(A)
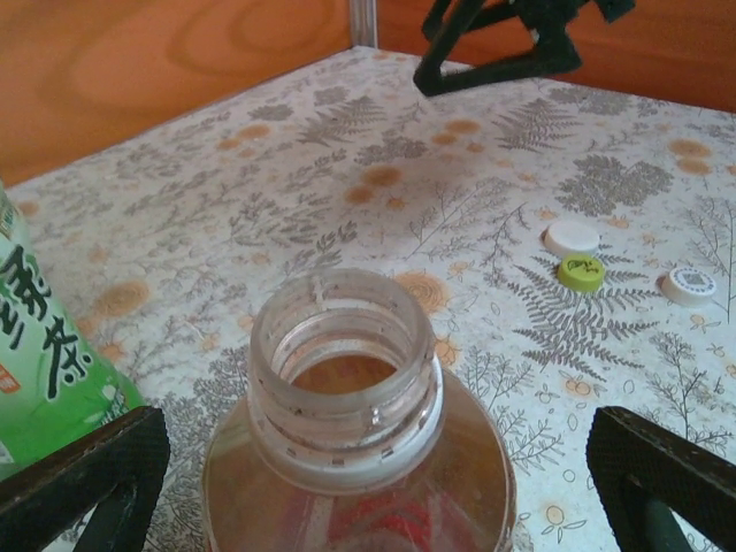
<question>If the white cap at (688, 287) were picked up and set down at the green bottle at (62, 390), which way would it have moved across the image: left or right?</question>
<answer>left</answer>
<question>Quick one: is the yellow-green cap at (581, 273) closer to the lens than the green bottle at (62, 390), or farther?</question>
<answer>farther</answer>
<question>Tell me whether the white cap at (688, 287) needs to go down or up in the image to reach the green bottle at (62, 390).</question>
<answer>down</answer>
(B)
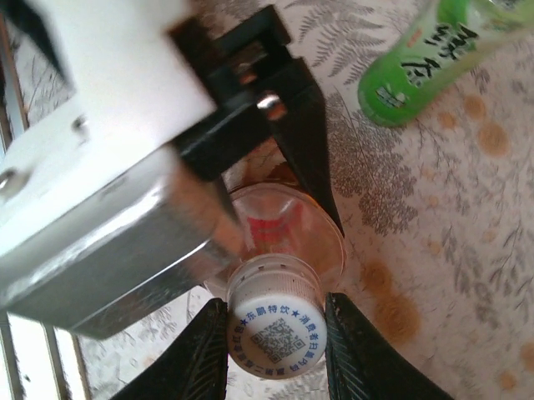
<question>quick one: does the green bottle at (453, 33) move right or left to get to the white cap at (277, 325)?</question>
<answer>left</answer>
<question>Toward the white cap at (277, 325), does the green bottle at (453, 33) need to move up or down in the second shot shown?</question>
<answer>down</answer>
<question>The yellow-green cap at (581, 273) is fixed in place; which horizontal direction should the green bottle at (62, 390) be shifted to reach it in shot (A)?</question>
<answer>right</answer>
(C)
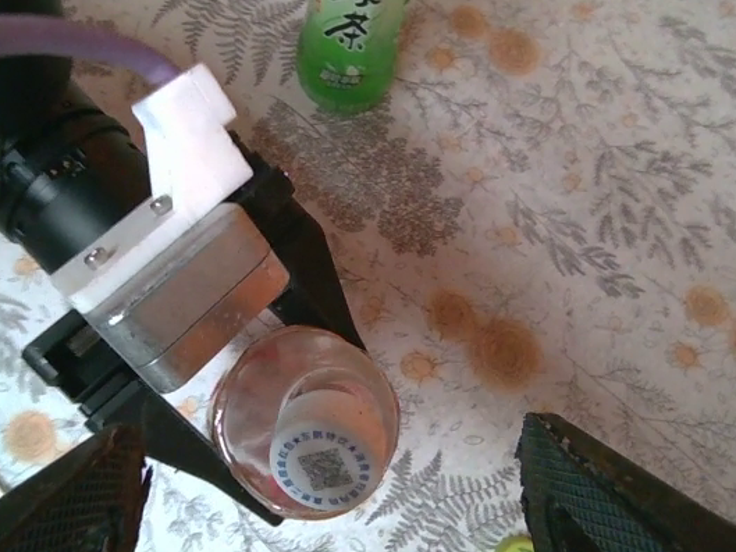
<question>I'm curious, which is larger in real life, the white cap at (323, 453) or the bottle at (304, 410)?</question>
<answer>bottle</answer>
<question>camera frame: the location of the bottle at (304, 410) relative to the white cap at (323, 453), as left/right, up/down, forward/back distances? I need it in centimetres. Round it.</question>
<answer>0 left, 1 up, 0 forward</answer>
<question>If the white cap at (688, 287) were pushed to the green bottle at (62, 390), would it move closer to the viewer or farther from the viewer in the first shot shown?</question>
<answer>closer</answer>
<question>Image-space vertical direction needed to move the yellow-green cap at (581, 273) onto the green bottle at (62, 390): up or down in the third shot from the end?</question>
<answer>down</answer>
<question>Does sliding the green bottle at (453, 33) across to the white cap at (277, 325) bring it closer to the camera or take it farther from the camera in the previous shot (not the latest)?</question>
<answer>closer</answer>
